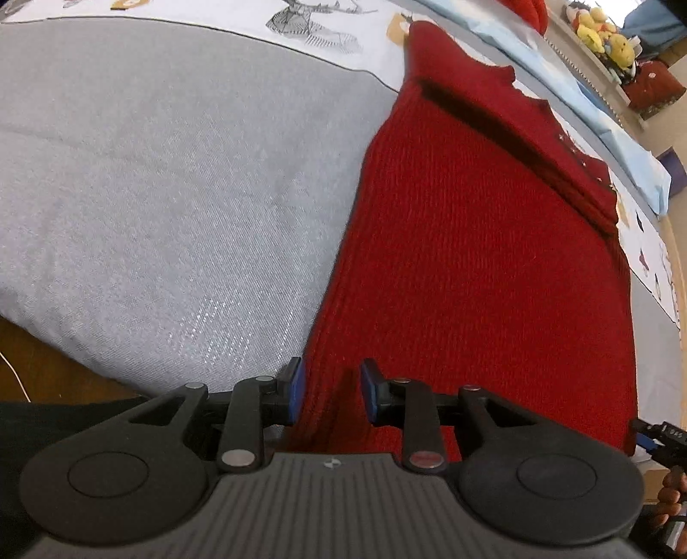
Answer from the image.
Input: What's the depth of the spot at [585, 421] in this frame, in millimetres?
Output: In camera coordinates, the spot at [585, 421] has a depth of 218 millimetres.
Input: please estimate depth for the spot at [539, 270]
[millimetres]
Output: From the lens, the spot at [539, 270] is about 265 millimetres away.
Input: Which is closer: the spot at [521, 120], the spot at [262, 246]?
Output: Between the spot at [521, 120] and the spot at [262, 246], the lens is nearest to the spot at [262, 246].
Input: Distance from camera: which is greater, the spot at [434, 359] or the spot at [525, 44]?
Output: Between the spot at [434, 359] and the spot at [525, 44], the one lying at greater depth is the spot at [525, 44].
Input: How far is it from the spot at [434, 359] over to the spot at [521, 120], in millimetres?
Output: From the spot at [434, 359] to the spot at [521, 120] it is 336 millimetres.
Input: So how far away from us is the spot at [93, 209] in this picture, in millimetres?
Output: Along the camera's viewing axis, the spot at [93, 209] is 170 millimetres out.
